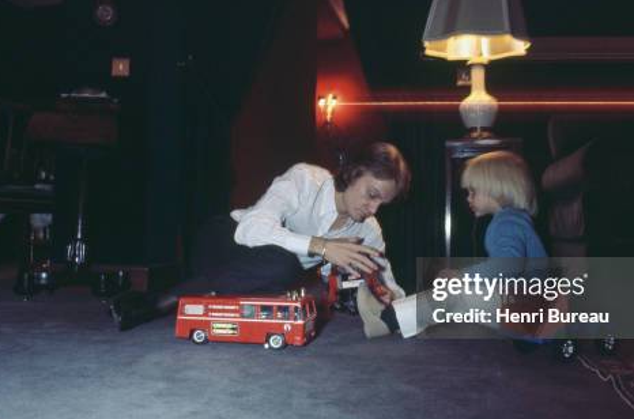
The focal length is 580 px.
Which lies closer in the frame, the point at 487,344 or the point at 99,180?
the point at 487,344

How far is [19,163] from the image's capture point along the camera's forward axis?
281cm

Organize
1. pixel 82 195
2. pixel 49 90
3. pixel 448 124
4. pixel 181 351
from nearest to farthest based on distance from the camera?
pixel 181 351 < pixel 82 195 < pixel 448 124 < pixel 49 90

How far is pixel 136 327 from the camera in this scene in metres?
2.02

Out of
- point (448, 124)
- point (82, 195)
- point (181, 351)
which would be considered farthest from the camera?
point (448, 124)

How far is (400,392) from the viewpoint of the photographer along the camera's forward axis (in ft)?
4.24

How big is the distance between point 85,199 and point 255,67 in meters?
1.20

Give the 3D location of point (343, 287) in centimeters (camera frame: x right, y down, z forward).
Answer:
(11, 32, 236)

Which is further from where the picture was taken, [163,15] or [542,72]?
[542,72]

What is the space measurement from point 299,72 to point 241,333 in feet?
10.7

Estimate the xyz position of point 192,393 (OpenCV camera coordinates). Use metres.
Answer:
(-0.27, 0.40, 1.27)

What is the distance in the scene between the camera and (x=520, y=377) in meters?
1.42

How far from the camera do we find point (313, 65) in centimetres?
495

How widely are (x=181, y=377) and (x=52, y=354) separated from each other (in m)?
0.44

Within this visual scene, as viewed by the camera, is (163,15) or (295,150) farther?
(295,150)

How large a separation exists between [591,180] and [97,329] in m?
1.63

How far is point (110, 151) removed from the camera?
2.96 metres

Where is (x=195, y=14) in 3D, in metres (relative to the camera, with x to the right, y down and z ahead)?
(-0.66, -1.06, 3.16)

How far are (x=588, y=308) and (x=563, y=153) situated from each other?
21.5 inches

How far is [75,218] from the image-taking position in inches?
120

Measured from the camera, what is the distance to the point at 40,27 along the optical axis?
620cm

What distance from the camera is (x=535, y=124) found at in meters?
4.65

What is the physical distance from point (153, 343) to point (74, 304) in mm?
864
